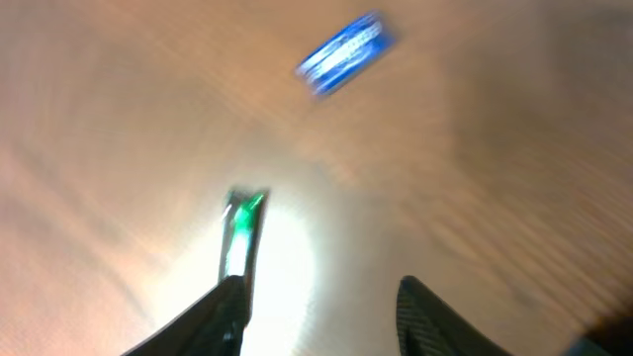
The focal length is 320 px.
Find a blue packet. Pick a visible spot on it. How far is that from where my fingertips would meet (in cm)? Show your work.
Where the fingertips would meet: pixel (315, 292), depth ≈ 9.5 cm
Blue packet: pixel (363, 40), depth ≈ 30.8 cm
Ahead = object depth - fingertip depth = 30.8 - 9.5 = 21.3 cm
Right of the fingertips ≈ 4.4 cm
Down from the fingertips ≈ -16.8 cm
Distance = √(ahead² + right² + down²) = √(21.3² + 4.4² + (-16.8)²) = 27.5 cm
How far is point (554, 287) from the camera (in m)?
0.29
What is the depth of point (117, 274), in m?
0.36
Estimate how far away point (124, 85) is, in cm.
36.3
